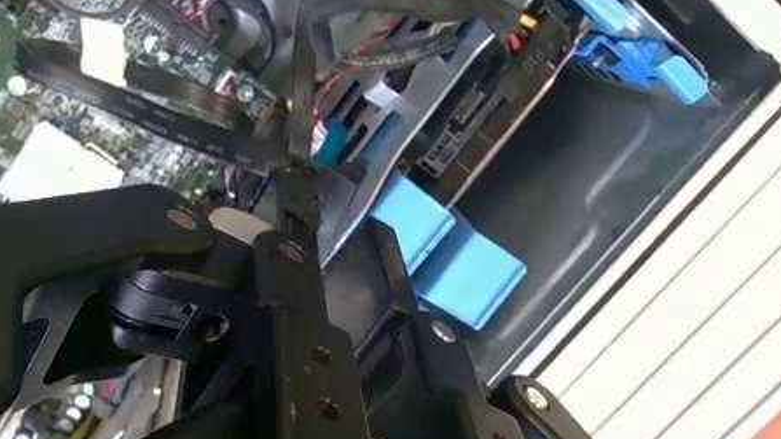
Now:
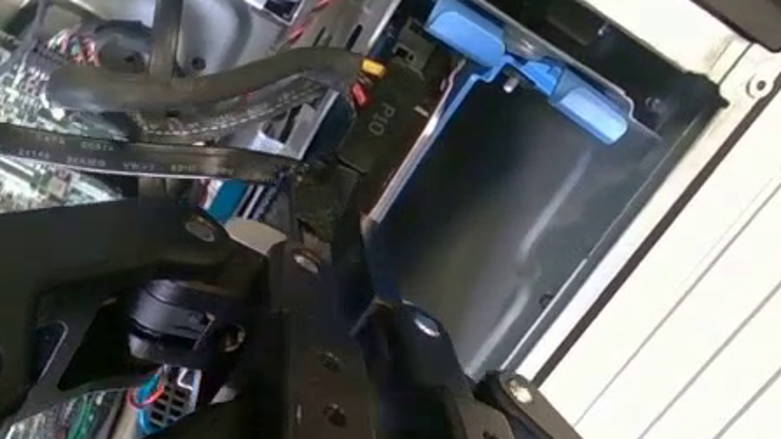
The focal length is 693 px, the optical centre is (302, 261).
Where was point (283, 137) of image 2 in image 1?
[401, 87]
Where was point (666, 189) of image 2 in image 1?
[730, 142]
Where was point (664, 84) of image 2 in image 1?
[739, 59]
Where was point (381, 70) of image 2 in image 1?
[535, 24]
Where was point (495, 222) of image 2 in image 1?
[557, 181]
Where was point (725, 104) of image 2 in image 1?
out of view
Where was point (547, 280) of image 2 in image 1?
[618, 217]
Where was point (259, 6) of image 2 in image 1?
out of view
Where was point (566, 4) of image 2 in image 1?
out of view
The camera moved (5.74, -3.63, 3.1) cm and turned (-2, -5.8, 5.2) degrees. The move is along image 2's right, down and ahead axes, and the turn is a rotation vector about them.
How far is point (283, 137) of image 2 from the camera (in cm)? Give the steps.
Match in image 1: (401, 87)
Lens distortion: small
With the camera's turn undone = (401, 87) rotated by (2, 5.8, -5.2) degrees = (457, 46)
Parallax in x = 457 − 283 = 174 px
Pixels from centre = 457 − 302 = 155 px
Depth = (focal length × move right − pixels from centre × move ahead) / parallax = (693 × 5.74 − 155 × 3.1) / 174 = (3977.82 − 480.5) / 174 = 3497.32 / 174 = 20.1 cm
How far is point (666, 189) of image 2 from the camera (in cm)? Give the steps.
Match in image 1: (730, 142)
Lens distortion: small
With the camera's turn undone = (730, 142) rotated by (2, 5.8, -5.2) degrees = (823, 63)
Parallax in x = 823 − 666 = 157 px
Pixels from centre = 823 − 302 = 521 px
Depth = (focal length × move right − pixels from centre × move ahead) / parallax = (693 × 5.74 − 521 × 3.1) / 157 = (3977.82 − 1615.1) / 157 = 2362.72 / 157 = 15.0 cm
